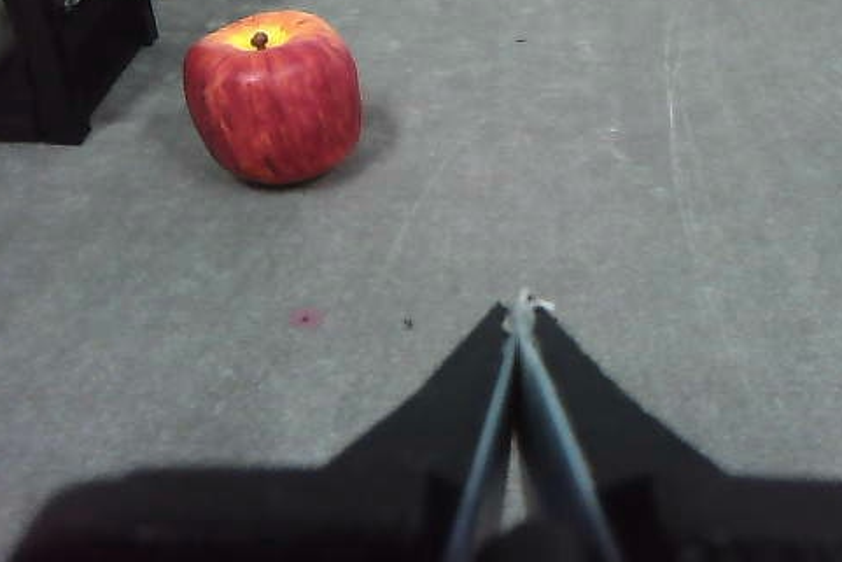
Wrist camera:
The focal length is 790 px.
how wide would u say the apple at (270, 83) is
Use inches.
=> 2.7
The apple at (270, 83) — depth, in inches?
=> 12.4
